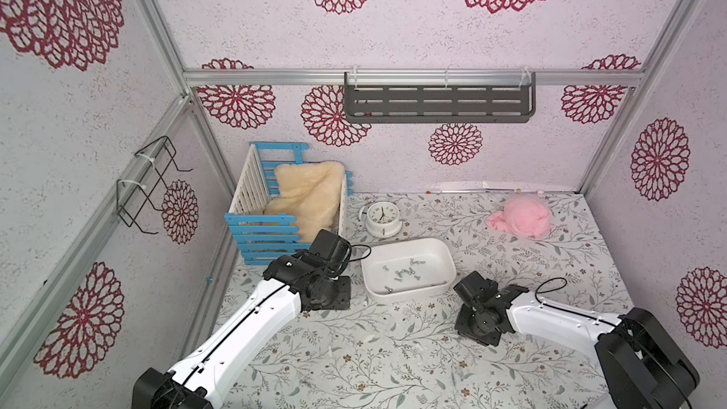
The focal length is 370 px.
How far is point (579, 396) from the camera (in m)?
0.832
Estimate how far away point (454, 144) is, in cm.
115.8
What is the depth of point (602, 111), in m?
1.056
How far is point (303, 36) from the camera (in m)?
0.893
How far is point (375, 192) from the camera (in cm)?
126.4
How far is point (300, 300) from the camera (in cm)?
55.0
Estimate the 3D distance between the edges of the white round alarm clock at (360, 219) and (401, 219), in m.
0.124
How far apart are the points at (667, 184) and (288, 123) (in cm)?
102.0
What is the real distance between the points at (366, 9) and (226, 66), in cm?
38.9
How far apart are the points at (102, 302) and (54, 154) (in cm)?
28.7
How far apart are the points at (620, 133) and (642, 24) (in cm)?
29.6
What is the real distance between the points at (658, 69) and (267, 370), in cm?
120.9
